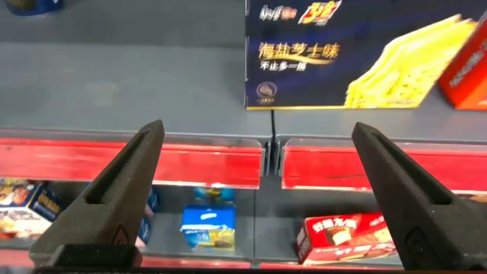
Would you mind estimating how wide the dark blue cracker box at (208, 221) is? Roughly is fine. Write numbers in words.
Nine centimetres.
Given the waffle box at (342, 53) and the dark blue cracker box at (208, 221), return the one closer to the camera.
The waffle box.
